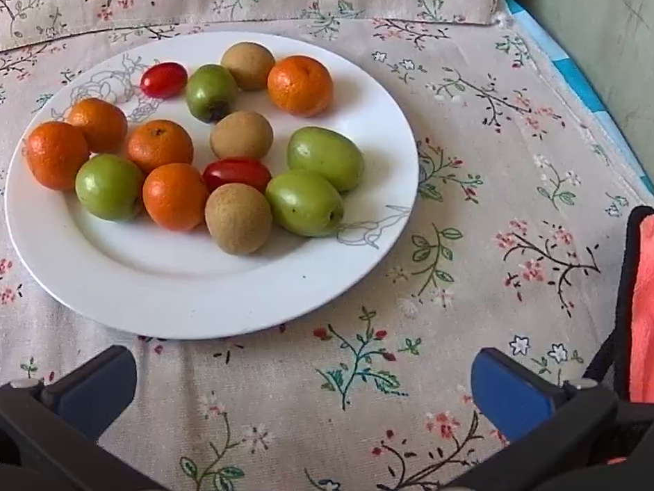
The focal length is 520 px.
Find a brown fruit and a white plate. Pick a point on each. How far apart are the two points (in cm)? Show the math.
Brown fruit: at (246, 133), depth ≈ 23.4 cm
White plate: at (130, 275), depth ≈ 20.5 cm
Gap across the image ≈ 7.8 cm
Depth gap = 23.4 − 20.5 = 2.9 cm
Distance = √(gap across the image² + depth gap²) = √(7.8² + 2.9²) = 8.3 cm
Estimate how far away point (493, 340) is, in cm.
20.3
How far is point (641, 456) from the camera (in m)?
0.058
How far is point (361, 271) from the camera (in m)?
0.203
